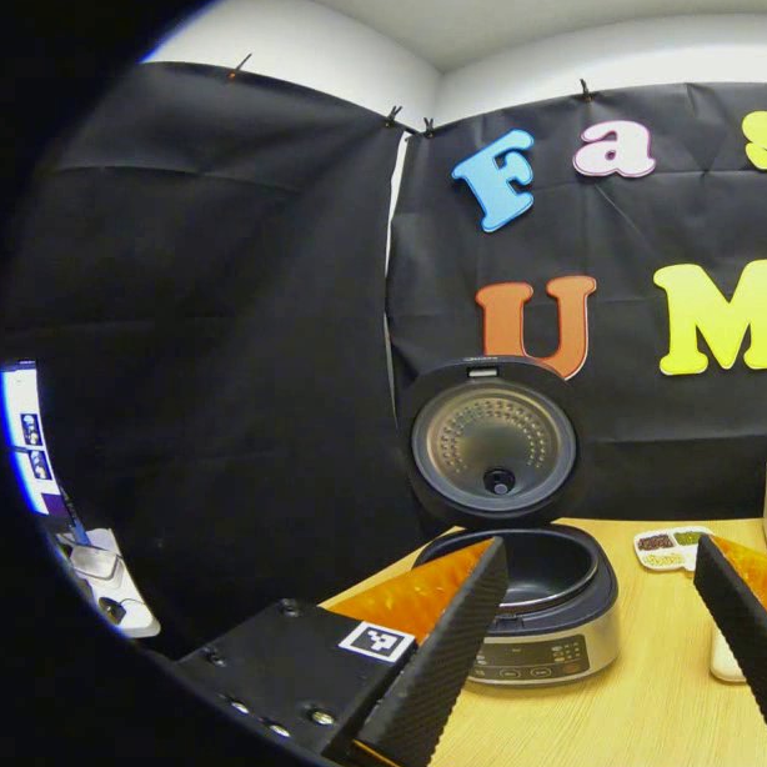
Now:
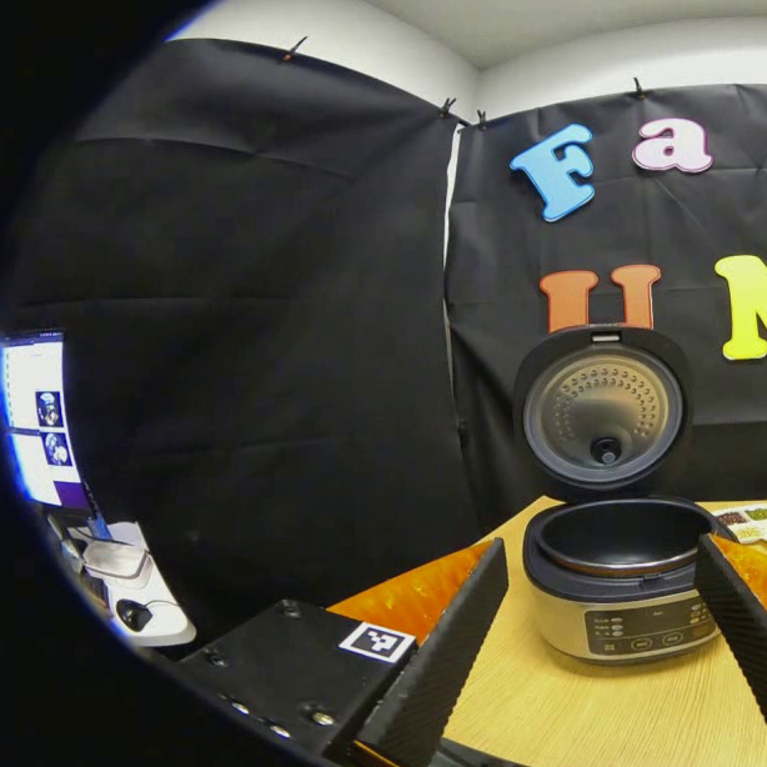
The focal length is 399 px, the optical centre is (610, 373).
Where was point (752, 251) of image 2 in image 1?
[694, 260]
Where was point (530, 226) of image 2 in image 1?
[468, 237]
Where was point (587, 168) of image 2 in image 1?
[527, 175]
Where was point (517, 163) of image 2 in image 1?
[459, 171]
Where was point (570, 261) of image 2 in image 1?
[506, 273]
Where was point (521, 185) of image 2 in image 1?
[461, 194]
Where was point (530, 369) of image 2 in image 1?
[415, 401]
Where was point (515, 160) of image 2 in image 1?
[456, 169]
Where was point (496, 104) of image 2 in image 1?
[451, 109]
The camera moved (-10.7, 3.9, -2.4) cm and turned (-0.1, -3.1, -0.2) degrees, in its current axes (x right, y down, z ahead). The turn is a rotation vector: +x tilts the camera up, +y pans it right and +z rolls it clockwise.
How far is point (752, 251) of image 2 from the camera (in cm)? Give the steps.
Match in image 1: (694, 260)
Lens distortion: too large to triangulate
Estimated depth ~ 90.5 cm
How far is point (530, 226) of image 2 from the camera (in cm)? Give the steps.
Match in image 1: (468, 237)
Lens distortion: too large to triangulate
Estimated depth ~ 101.9 cm
